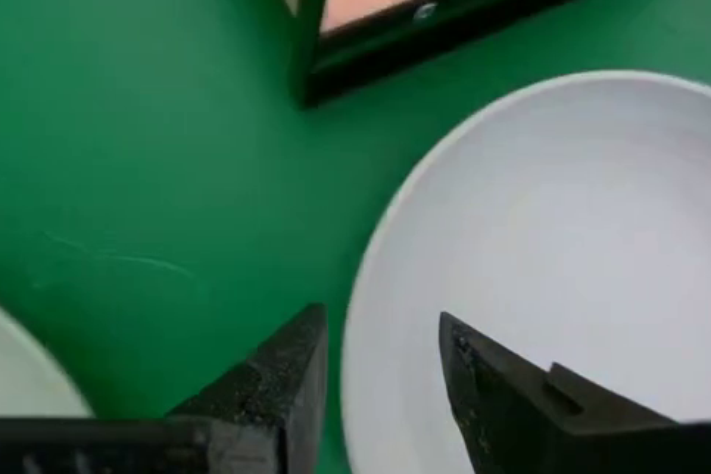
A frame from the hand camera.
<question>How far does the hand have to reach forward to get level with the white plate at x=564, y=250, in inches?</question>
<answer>About 2.5 inches.</answer>
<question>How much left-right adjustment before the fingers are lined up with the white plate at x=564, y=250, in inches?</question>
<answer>Right by 2.9 inches.</answer>
